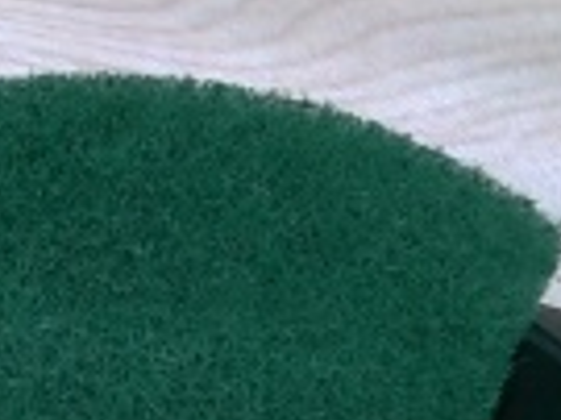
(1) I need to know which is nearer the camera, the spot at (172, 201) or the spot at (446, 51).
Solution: The spot at (172, 201).
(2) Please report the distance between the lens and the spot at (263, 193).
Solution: Roughly 79 millimetres.
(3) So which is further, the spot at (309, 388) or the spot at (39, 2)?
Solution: The spot at (39, 2).
